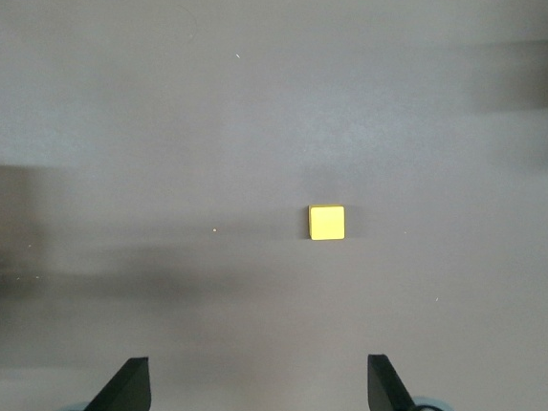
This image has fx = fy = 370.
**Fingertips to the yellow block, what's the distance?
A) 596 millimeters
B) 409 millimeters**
B)

